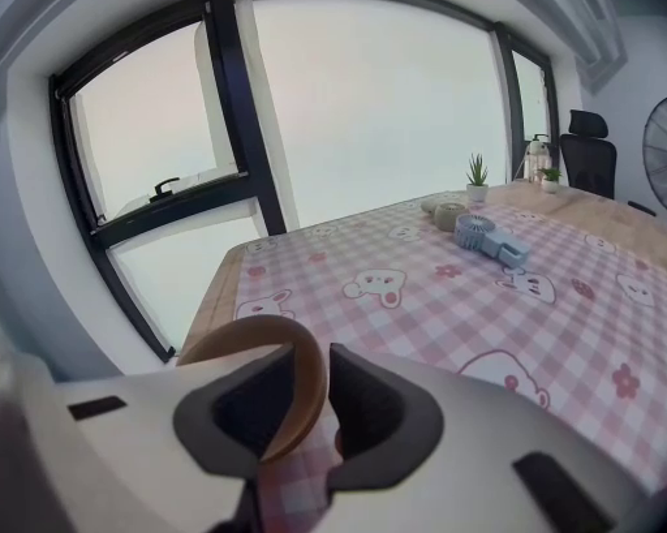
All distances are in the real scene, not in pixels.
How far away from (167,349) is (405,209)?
1.459 metres

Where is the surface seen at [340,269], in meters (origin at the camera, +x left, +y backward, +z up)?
(-0.012, -0.323, -0.004)

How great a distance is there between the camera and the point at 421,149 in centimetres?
88.4

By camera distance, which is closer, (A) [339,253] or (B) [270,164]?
(A) [339,253]

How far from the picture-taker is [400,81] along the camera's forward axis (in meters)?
0.698

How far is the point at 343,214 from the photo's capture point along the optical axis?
3.037 ft

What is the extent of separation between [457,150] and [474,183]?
0.677m

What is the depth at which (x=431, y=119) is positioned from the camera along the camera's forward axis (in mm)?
823

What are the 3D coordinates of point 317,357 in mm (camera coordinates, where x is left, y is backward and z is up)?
(11, -145, -70)

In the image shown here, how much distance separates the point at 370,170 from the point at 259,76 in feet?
2.088

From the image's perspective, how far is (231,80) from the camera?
1.506 ft

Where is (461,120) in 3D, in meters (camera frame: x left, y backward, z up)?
(-0.769, -0.868, 0.815)

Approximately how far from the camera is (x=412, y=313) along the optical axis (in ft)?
0.699

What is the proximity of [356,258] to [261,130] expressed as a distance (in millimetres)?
607

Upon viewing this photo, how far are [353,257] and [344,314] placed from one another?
13.9 cm

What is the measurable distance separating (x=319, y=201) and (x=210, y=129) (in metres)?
0.570

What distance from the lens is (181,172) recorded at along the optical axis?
63.2cm

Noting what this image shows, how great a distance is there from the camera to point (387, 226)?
452 millimetres

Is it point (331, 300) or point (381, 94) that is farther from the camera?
point (381, 94)

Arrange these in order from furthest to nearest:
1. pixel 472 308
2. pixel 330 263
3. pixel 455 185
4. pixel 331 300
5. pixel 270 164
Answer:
pixel 455 185, pixel 270 164, pixel 330 263, pixel 331 300, pixel 472 308

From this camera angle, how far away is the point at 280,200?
2.503 feet

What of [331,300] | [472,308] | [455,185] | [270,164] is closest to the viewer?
[472,308]
